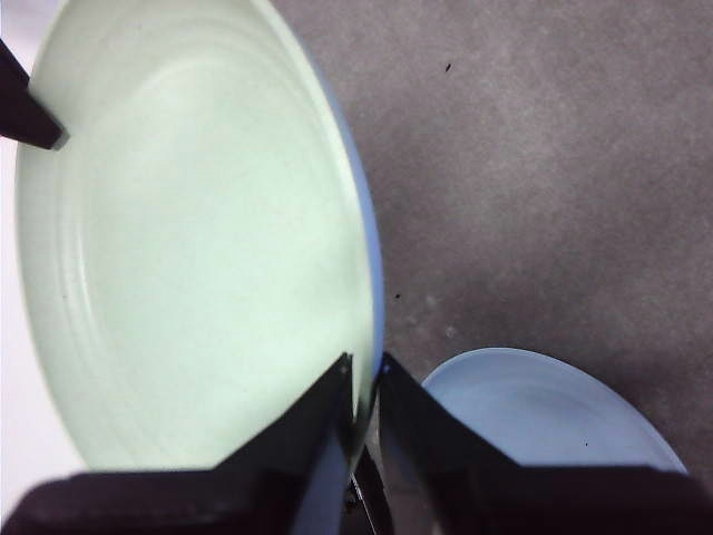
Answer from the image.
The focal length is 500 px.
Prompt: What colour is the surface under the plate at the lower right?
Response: The surface is a brownish grey.

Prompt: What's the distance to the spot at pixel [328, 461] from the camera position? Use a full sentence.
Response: The spot at pixel [328, 461] appears at a camera distance of 9.9 cm.

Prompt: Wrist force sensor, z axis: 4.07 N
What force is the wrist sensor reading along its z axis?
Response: 4.07 N

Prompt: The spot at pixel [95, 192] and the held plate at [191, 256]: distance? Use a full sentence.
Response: The straight-line distance between the spot at pixel [95, 192] and the held plate at [191, 256] is 5.8 cm.

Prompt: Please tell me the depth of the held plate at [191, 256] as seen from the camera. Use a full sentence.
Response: In camera coordinates, the held plate at [191, 256] has a depth of 18.2 cm.

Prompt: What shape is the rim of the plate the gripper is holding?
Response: Its rim is rounded, looking like an oval from this angle.

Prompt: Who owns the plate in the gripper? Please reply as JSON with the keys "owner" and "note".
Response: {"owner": null, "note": "The photo can't show who owns the plate."}

